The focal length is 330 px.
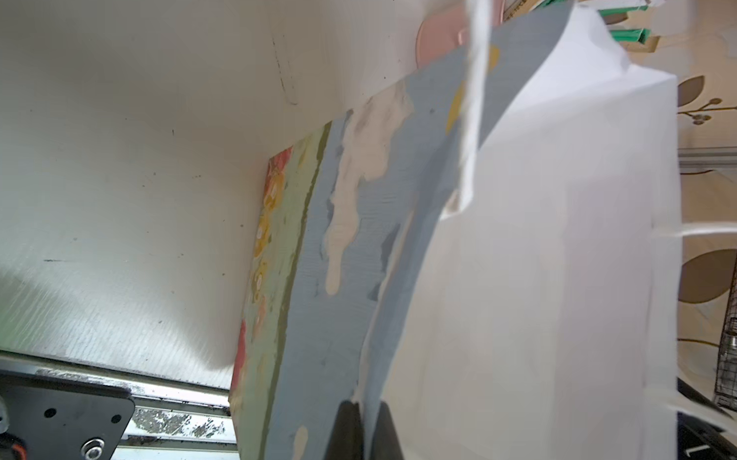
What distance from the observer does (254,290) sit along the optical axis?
25.6 cm

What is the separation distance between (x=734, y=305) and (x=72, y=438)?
0.890 metres

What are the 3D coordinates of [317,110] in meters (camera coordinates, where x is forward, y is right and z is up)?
(0.344, -0.053, 0.115)

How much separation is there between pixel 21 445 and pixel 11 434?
0.042 feet

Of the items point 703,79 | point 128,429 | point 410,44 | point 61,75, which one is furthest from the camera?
point 703,79

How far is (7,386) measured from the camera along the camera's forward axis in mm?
208

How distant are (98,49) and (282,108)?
139 mm

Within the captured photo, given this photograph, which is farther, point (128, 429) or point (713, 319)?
point (713, 319)

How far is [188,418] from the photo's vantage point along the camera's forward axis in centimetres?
29.3

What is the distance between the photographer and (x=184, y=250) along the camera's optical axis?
0.277m

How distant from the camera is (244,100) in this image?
0.295 metres

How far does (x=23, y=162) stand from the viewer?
0.686 feet

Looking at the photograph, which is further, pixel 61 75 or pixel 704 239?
pixel 704 239

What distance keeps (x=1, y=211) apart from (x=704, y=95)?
102.3 centimetres

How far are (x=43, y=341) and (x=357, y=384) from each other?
0.260m

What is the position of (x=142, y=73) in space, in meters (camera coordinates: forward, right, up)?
(0.244, -0.168, 0.108)

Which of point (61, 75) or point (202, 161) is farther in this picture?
point (202, 161)

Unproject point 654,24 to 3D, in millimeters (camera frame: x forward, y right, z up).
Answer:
(587, 498, 335)

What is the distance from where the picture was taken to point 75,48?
22.0cm

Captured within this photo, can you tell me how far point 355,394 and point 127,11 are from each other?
28.9 cm

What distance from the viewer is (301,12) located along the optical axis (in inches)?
12.58

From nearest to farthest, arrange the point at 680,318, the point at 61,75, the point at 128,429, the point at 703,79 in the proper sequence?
1. the point at 61,75
2. the point at 128,429
3. the point at 703,79
4. the point at 680,318

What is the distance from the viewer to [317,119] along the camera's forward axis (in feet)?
1.134
